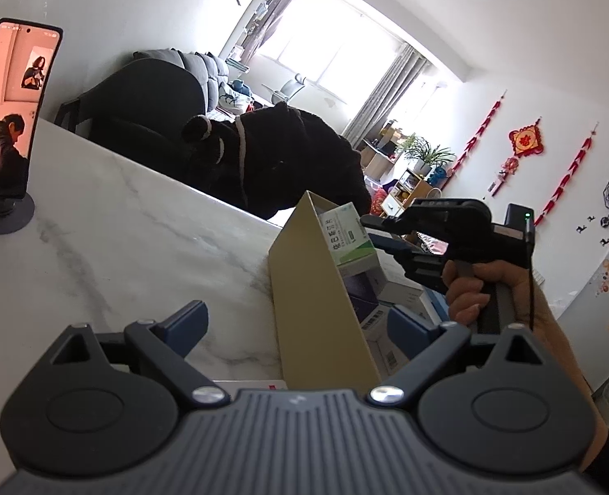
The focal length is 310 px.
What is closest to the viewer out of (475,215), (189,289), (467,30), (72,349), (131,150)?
(72,349)

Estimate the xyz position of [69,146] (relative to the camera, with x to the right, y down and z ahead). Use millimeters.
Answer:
(-371, -155, 356)

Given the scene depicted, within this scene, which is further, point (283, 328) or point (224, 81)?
point (224, 81)

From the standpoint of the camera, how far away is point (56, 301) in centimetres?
19.9

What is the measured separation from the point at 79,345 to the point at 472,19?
359.8cm

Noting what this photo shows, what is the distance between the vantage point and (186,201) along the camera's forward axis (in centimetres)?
44.4

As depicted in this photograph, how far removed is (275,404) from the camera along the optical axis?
0.192ft

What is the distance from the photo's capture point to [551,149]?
2.025 m

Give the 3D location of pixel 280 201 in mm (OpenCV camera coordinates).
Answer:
(-82, -160, 1044)

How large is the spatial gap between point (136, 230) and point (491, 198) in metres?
3.078

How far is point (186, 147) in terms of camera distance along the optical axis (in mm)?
981

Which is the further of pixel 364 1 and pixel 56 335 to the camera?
pixel 364 1

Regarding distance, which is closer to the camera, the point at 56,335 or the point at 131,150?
the point at 56,335

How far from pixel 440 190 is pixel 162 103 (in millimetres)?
3122

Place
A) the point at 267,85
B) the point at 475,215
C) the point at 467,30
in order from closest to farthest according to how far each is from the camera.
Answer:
the point at 475,215 → the point at 467,30 → the point at 267,85

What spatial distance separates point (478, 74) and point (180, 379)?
14.842ft

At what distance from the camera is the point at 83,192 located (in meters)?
0.315

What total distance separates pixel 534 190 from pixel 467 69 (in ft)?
7.337

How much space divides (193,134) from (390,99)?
174.59 inches

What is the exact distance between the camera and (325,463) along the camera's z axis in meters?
0.043

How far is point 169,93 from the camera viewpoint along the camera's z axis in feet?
2.927

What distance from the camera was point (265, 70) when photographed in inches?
157.75

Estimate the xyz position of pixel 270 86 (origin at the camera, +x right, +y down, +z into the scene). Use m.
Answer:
(-0.508, -2.434, 4.146)
